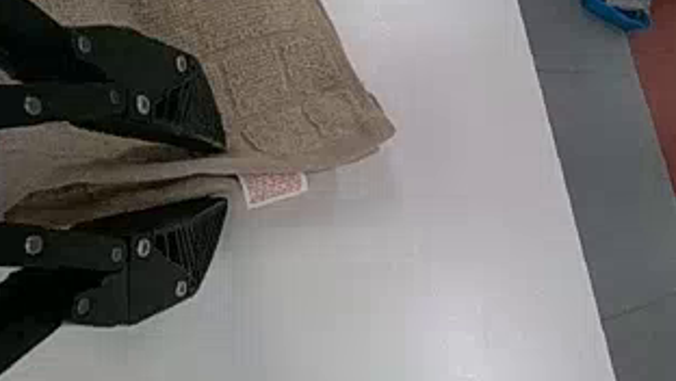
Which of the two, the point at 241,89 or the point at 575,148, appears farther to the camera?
the point at 575,148

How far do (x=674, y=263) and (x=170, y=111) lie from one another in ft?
6.38

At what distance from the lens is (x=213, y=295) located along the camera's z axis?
206mm

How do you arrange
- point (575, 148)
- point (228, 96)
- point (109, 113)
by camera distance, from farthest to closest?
point (575, 148), point (228, 96), point (109, 113)

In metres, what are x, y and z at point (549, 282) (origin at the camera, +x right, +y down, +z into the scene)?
(0.128, 0.056, 0.275)

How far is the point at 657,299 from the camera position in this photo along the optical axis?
151.6 cm

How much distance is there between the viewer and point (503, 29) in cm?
30.7

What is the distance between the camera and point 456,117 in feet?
0.90

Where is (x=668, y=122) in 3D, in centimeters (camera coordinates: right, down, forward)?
(134.7, -27.7, 177.4)

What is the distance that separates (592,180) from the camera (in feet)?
4.94

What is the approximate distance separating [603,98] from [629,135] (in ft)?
0.57

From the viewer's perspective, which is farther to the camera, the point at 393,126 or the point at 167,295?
the point at 393,126

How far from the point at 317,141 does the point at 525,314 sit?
0.511 feet

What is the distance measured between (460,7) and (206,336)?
9.55 inches

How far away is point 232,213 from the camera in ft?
0.70

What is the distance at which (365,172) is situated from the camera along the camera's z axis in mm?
245

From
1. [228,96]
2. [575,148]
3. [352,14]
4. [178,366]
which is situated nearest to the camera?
[178,366]

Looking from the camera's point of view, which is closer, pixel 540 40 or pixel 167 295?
pixel 167 295

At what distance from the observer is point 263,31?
222 mm

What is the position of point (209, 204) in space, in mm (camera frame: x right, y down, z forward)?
(-51, 5, 195)

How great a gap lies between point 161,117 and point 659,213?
192.6 cm

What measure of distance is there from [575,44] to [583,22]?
129mm

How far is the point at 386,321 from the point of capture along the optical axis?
23.2cm
